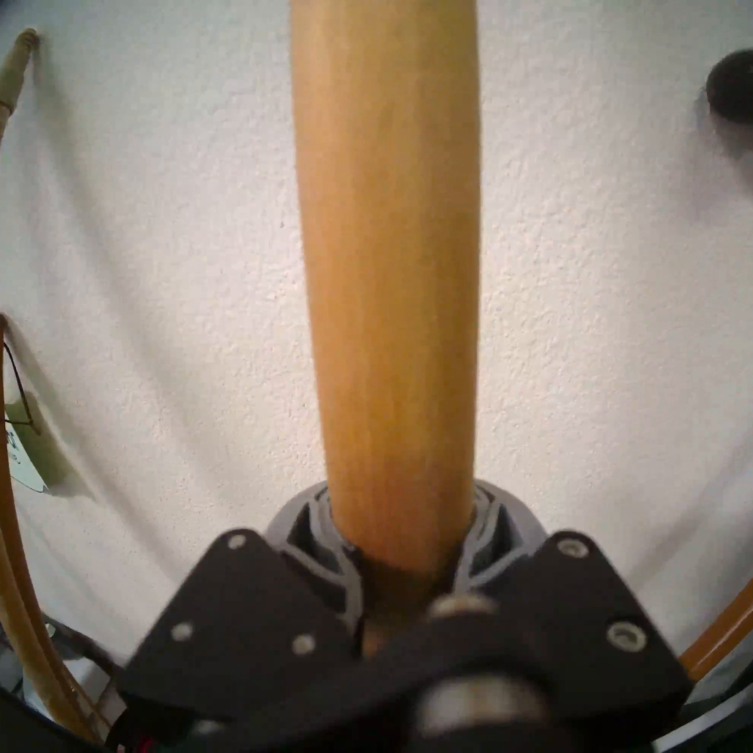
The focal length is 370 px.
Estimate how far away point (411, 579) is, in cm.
8.5
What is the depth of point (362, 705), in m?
0.039
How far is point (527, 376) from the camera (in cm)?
23.1
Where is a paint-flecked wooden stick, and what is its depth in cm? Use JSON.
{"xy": [385, 74], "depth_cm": 5.0}
